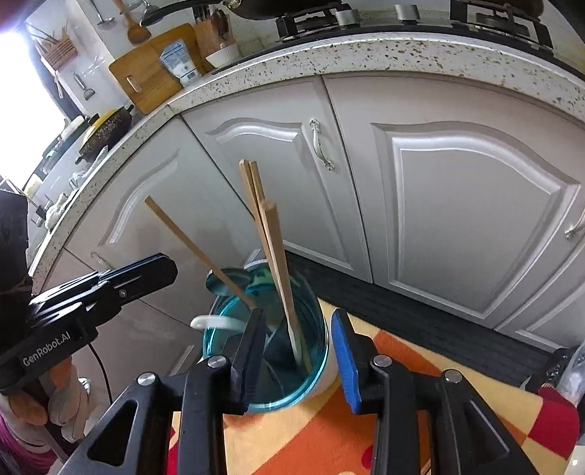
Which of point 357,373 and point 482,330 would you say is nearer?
point 357,373

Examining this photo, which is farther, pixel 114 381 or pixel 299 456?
pixel 114 381

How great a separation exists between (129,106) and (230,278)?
100.4 cm

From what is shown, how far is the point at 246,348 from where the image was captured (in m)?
0.086

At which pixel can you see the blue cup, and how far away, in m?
(277, 337), 0.203 m

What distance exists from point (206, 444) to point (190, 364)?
96.3cm

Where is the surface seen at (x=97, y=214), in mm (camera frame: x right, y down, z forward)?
(-479, -69, 443)

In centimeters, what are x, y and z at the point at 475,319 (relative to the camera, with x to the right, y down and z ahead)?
(53.4, 22.6, 51.3)

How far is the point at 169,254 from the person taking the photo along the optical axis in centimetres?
64.8

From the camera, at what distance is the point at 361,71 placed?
0.237 meters

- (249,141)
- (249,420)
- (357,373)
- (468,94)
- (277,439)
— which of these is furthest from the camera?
(249,141)

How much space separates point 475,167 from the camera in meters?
0.243

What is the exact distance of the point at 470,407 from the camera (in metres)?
0.044

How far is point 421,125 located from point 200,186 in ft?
2.007

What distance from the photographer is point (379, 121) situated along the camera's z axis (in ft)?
0.958

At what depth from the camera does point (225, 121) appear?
481mm

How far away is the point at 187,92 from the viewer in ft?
1.373

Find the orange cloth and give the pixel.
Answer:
[324,438]

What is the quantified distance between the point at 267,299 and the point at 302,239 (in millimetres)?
593
